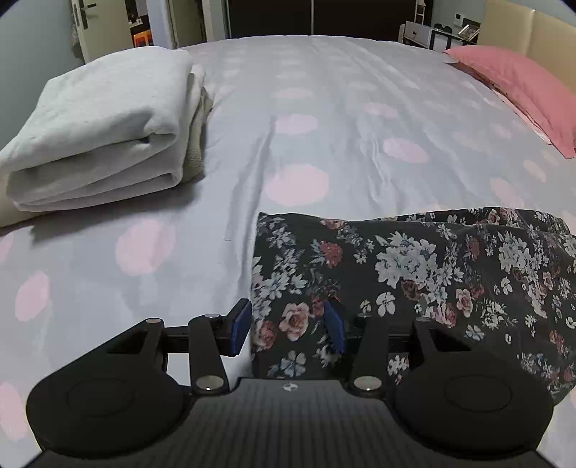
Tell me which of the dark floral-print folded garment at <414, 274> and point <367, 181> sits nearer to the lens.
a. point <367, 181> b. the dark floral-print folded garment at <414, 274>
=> b.
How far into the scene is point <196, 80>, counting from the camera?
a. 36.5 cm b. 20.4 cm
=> a.
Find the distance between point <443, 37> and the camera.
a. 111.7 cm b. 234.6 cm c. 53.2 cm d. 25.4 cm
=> a.
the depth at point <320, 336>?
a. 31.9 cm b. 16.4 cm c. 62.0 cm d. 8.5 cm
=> b.
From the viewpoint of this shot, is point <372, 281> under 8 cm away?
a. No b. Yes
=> a.
